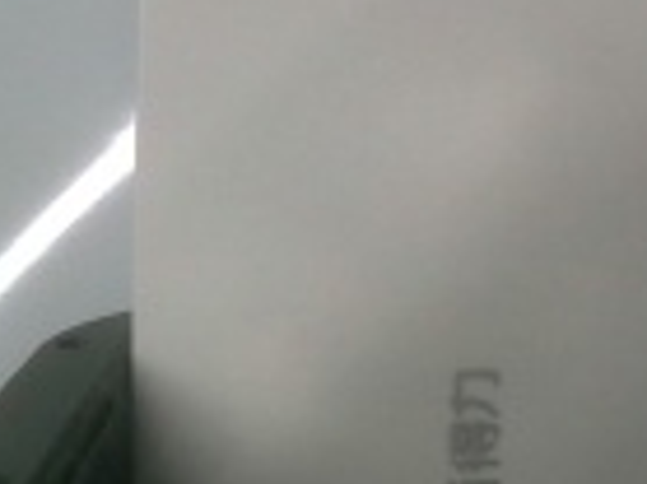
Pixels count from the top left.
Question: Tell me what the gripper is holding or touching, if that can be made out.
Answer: Can't tell from this view

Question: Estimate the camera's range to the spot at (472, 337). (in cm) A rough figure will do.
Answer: 9 cm.

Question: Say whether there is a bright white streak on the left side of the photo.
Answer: Yes, a bright white diagonal streak is on the left.

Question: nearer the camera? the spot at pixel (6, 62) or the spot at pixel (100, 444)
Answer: The spot at pixel (100, 444).

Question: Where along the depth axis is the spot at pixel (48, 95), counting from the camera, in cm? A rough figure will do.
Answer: 12 cm.

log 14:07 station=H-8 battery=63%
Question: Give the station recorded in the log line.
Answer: H-8

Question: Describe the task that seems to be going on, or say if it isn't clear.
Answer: The task isn't clear, because a pale, blurry surface very close to the camera blocks most of the view.

